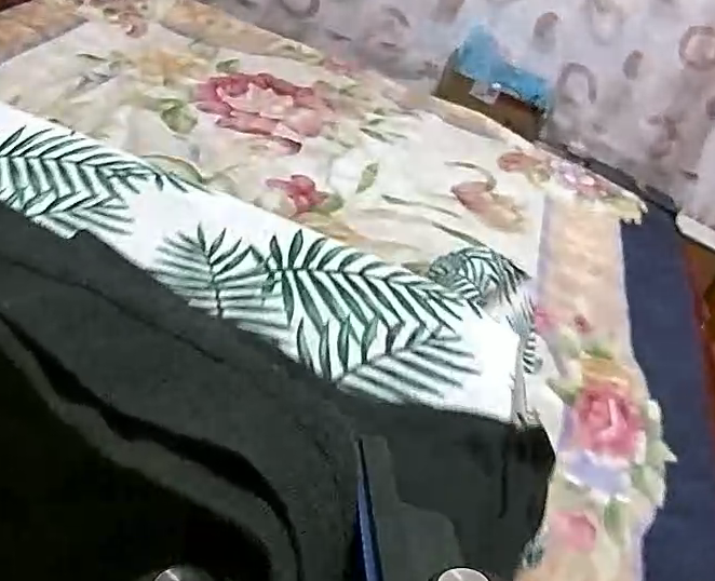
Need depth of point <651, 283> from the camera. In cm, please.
I'd estimate 111.2 centimetres.
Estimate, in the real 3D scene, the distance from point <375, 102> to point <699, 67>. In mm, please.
I'd say 1170 millimetres.
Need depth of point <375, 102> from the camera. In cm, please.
Looks like 133.6 centimetres.
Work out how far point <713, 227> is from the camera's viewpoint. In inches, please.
82.4 inches, roughly.
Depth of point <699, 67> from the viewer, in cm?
Estimated at 180.7 centimetres.
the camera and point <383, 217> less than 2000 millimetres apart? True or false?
True
